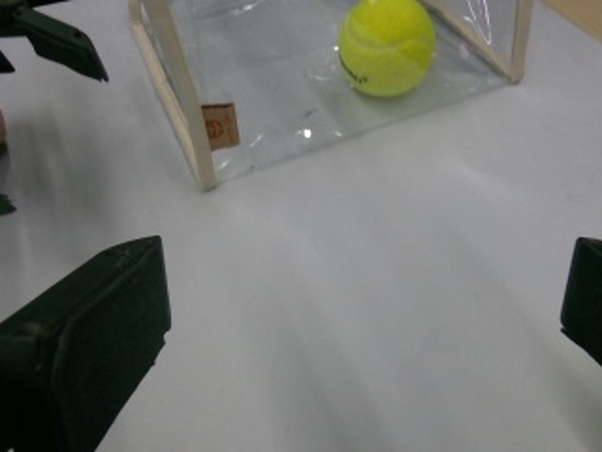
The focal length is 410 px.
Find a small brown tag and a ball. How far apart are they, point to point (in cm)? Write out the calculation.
Small brown tag: pixel (219, 127), depth ≈ 22.7 cm
Ball: pixel (388, 46), depth ≈ 25.4 cm
Gap in the image plane ≈ 11.3 cm
Depth gap = 25.4 - 22.7 = 2.7 cm
Straight-line distance = √(gap in the image plane² + depth gap²) = √(11.3² + 2.7²) = 11.6 cm
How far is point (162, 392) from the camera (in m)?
0.191
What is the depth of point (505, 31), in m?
0.325
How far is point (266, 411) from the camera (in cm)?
18.7
